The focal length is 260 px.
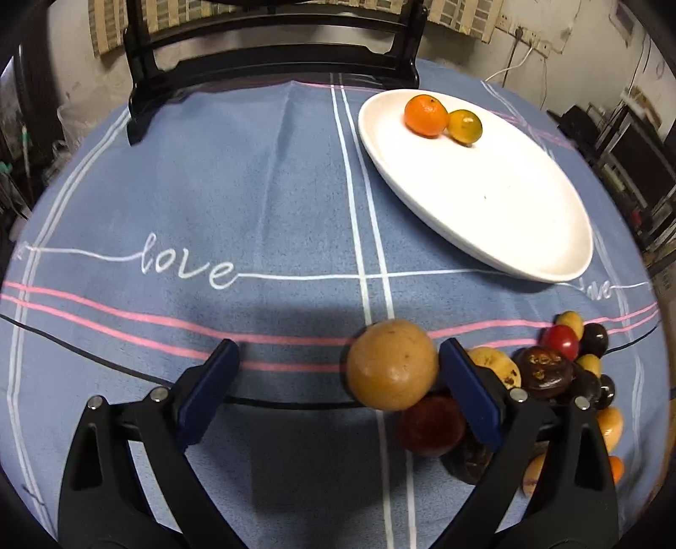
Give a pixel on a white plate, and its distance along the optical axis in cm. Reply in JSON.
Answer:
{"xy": [486, 190], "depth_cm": 20.2}

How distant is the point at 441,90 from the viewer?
0.306 m

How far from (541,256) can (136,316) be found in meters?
0.296

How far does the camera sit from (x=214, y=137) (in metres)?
0.199

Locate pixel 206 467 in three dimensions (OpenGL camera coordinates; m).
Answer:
(-0.064, -0.097, -0.086)

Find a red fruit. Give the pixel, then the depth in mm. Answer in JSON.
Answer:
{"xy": [431, 427], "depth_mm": 94}

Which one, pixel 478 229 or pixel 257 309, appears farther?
pixel 478 229

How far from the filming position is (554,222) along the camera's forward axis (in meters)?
0.192

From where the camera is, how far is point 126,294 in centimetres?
12.0

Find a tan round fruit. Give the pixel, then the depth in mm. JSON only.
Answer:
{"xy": [391, 363], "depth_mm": 103}

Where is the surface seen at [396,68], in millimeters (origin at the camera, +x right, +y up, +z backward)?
(77, 260, -259)

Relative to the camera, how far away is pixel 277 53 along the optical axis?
0.753 feet

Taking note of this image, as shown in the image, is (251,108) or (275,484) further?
(251,108)

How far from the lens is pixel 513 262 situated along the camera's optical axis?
0.126 meters

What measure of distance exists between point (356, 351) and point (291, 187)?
12.0 cm

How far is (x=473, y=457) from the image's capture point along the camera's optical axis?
0.291 feet

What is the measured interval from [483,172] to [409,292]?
0.536ft

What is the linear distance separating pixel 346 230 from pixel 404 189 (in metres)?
0.045

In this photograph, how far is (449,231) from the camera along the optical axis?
0.445 ft

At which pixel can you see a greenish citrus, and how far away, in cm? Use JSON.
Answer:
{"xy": [465, 126], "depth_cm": 21.4}

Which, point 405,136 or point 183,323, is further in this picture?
point 405,136
